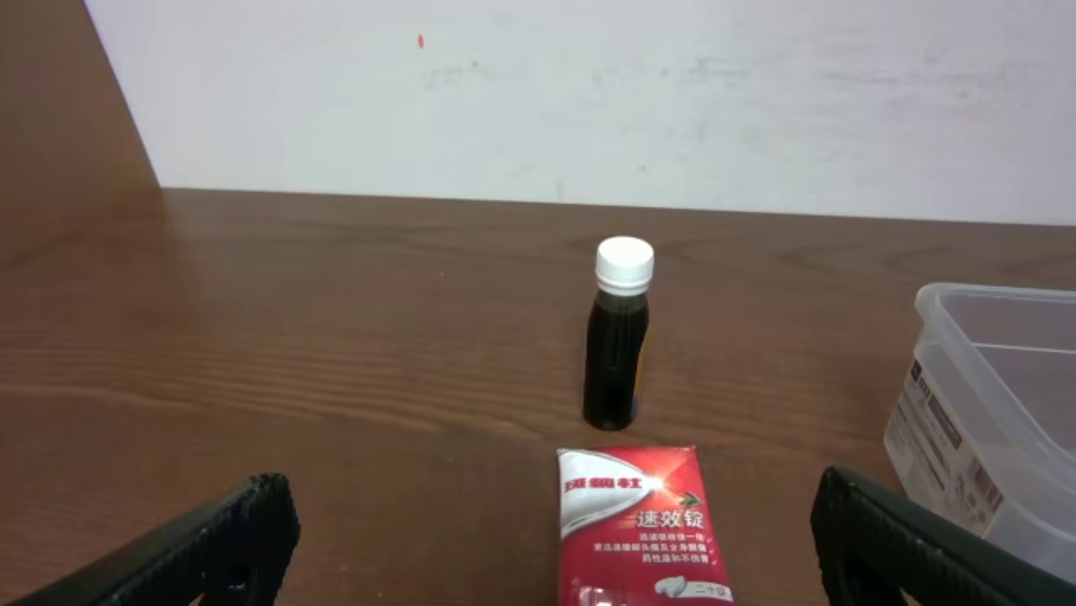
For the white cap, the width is 29 millimeters.
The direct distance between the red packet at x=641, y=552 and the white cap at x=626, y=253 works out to 140 millimeters.
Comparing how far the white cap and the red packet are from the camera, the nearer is the red packet.
